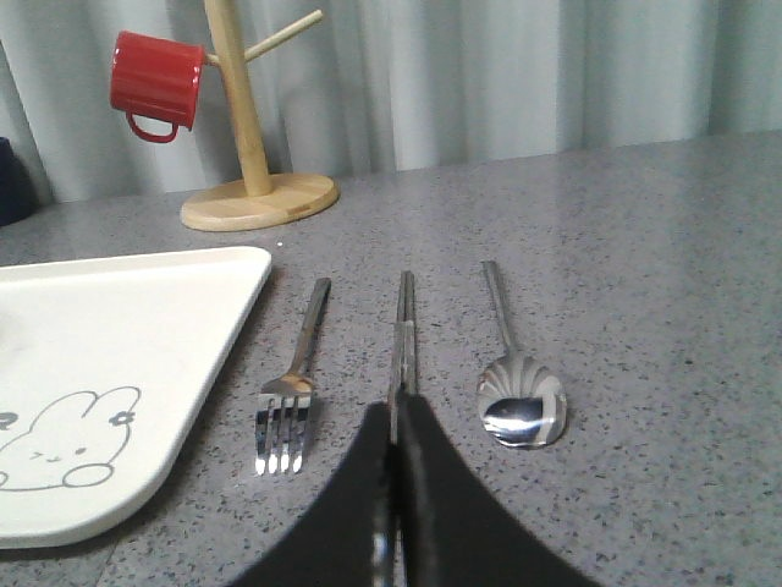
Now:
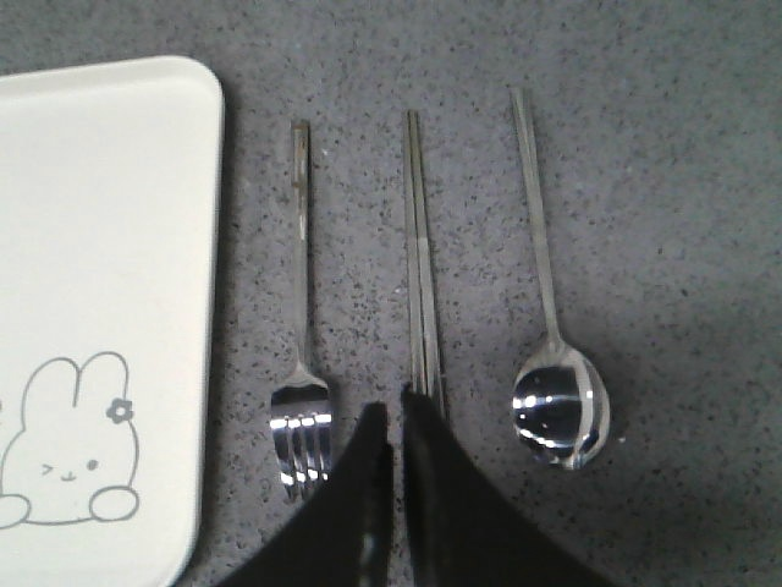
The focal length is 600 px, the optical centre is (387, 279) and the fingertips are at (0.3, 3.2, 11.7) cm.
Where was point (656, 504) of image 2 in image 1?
[620, 469]
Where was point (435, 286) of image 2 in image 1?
[417, 348]
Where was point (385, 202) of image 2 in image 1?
[382, 311]
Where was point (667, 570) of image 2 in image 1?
[639, 516]
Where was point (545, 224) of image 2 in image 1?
[509, 317]
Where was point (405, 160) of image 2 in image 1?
[400, 291]
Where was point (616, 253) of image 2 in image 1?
[568, 329]
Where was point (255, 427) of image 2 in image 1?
[240, 429]
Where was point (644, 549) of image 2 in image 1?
[612, 501]
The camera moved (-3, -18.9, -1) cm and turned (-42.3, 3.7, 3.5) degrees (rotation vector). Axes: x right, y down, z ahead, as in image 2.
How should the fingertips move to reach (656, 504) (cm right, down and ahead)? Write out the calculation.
In image 1: (620, 469)
Lens distortion: small
Without the rotation = (620, 469) rotated by (42.3, -3.7, -3.5) degrees = (584, -11)
Disparity in y = -11 - 504 = -515 px
Pixels from centre = -11 - 279 = -290 px
Depth = (focal length · move down - pixels from centre · move ahead) / disparity = (600 · (-18.9) - (-290) · (-1)) / (-515) = (-11340 - 290) / (-515) = -11630 / (-515) = 22.6 cm
Right of the camera ≈ 10.0 cm
Down from the camera ≈ 8.3 cm
From the fingertips = (right, down, depth) - fingertips = (10.0, 8.3, 22.6) - (0.3, 3.2, 11.7) = (9.7, 5.1, 10.9) cm
Between the fingers? no
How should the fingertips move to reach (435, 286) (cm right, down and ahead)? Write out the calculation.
In image 1: (417, 348)
Lens distortion: small
Without the rotation = (417, 348) rotated by (42.3, -3.7, -3.5) degrees = (367, -154)
Disparity in y = -154 - 286 = -440 px
Pixels from centre = -154 - 279 = -433 px
Depth = (focal length · move down - pixels from centre · move ahead) / disparity = (600 · (-18.9) - (-433) · (-1)) / (-440) = (-11340 - 433) / (-440) = -11773 / (-440) = 26.8 cm
Right of the camera = (x - centre x) · depth / focal length = (435 - 387) · 26.8 / 600 = 2.1 cm
Down from the camera = (y - centre y) · depth / focal length = (286 - 279) · 26.8 / 600 = 0.3 cm
From the fingertips = (right, down, depth) - fingertips = (2.1, 0.3, 26.8) - (0.3, 3.2, 11.7) = (1.8, -2.9, 15.1) cm
Between the fingers? no
